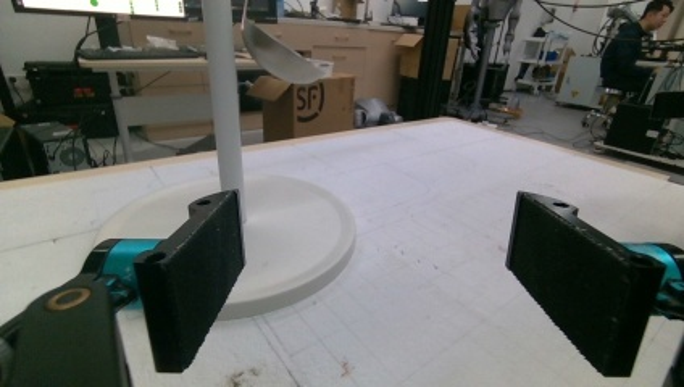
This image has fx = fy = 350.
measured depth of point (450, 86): 138.2 inches
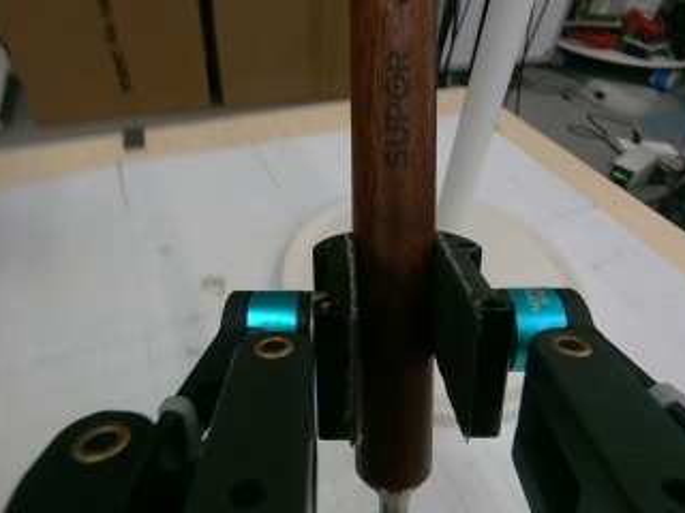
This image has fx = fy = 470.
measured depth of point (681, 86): 99.8 inches
